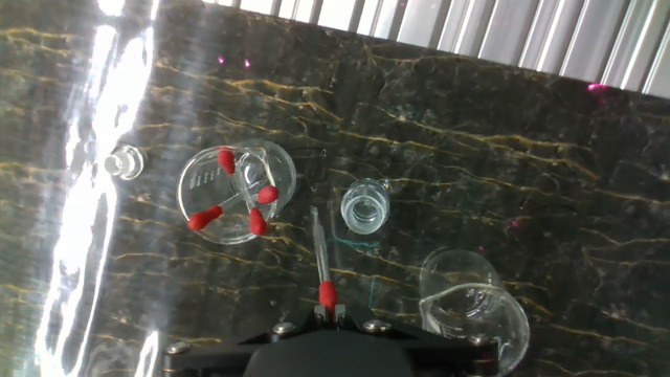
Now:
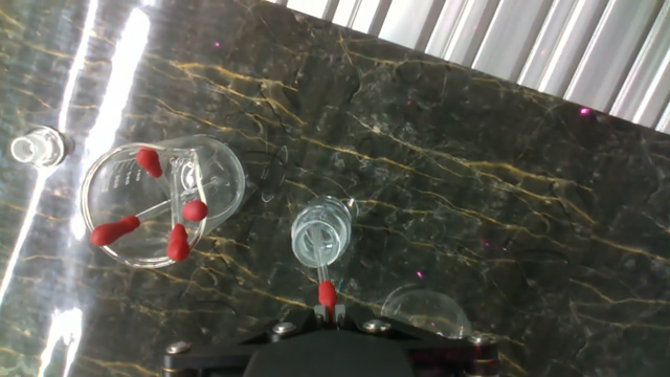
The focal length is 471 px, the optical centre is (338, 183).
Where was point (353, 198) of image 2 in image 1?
[387, 178]
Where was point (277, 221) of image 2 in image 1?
[326, 204]
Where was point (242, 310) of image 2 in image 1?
[303, 282]
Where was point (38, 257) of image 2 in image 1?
[127, 255]
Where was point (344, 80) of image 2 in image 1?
[371, 79]
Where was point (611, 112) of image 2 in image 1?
[601, 82]
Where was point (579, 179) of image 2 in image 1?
[579, 141]
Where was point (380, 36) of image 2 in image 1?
[398, 39]
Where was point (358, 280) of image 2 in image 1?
[398, 247]
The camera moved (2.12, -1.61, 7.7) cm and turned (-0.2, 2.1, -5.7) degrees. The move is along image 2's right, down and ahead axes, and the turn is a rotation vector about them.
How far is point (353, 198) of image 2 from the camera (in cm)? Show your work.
In image 1: (387, 178)
Lens distortion: small
Without the rotation = (387, 178) rotated by (0.2, -2.1, 5.7) degrees = (370, 180)
Shift in y = 180 - 198 = -18 px
Pixels from centre = 180 - 183 = -3 px
Depth = (focal length · move down - pixels from centre · move ahead) / shift = (471 · (-1.61) - (-3) · 7.7) / (-18) = (-758.31 - (-23.1)) / (-18) = -735.21 / (-18) = 40.8 cm
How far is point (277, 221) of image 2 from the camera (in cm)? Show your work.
In image 1: (326, 204)
Lens distortion: small
Without the rotation = (326, 204) rotated by (0.2, -2.1, 5.7) degrees = (307, 200)
Shift in x = 307 - 277 = 30 px
Pixels from centre = 307 - 338 = -31 px
Depth = (focal length · move right - pixels from centre · move ahead) / shift = (471 · 2.12 - (-31) · 7.7) / 30 = (998.52 - (-238.7)) / 30 = 1237.22 / 30 = 41.2 cm
